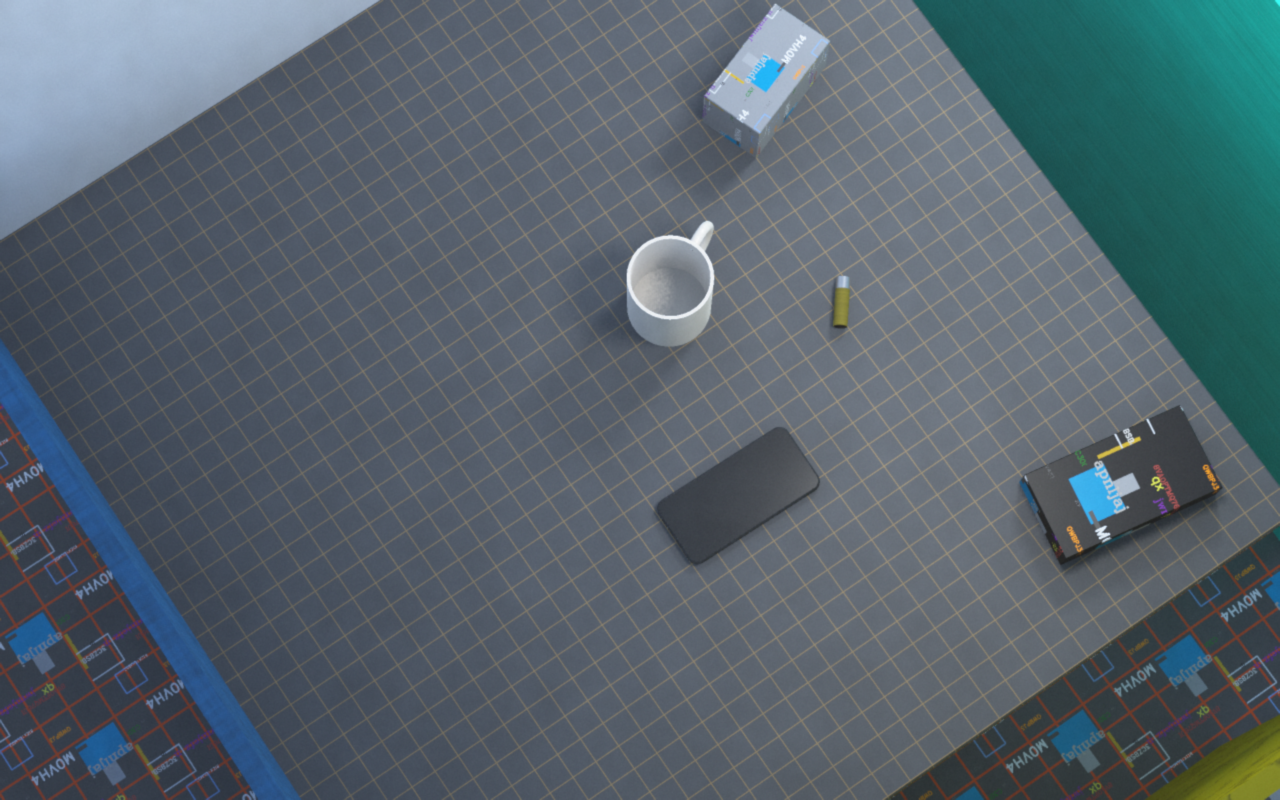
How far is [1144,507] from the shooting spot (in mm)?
2589

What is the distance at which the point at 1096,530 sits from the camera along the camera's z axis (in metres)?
2.583

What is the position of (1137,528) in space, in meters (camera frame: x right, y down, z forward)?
(0.476, 0.123, 2.603)

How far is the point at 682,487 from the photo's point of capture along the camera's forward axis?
2.620 metres

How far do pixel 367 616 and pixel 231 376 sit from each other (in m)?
0.273

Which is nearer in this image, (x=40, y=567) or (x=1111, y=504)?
(x=1111, y=504)

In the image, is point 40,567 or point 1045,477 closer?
point 1045,477

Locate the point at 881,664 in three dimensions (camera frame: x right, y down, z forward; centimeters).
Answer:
(23.0, 25.2, 258.8)

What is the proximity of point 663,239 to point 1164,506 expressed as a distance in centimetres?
54.0

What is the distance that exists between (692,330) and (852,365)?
0.163m

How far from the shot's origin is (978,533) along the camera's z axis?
8.589 feet

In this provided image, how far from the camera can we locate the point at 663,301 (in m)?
2.667

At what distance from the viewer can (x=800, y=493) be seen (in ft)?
8.591

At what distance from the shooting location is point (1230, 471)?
8.638ft

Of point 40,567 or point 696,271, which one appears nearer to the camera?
point 696,271

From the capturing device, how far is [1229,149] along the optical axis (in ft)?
9.483

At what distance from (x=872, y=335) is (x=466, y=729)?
0.550m

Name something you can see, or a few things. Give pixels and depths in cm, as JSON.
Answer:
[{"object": "battery", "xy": [841, 302], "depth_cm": 265.7}]
